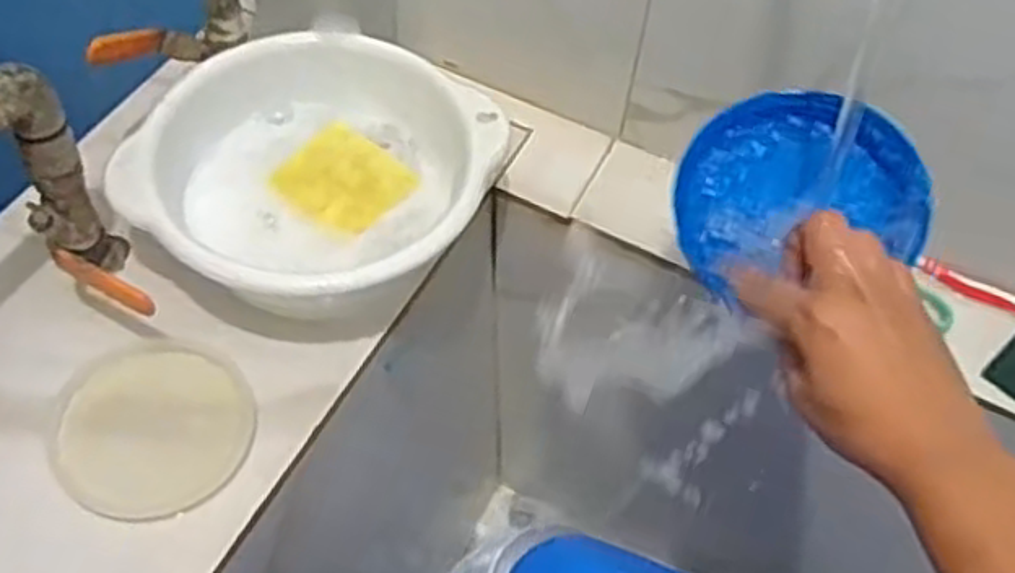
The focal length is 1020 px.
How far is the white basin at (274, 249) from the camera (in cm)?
63.2
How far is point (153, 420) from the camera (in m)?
0.571
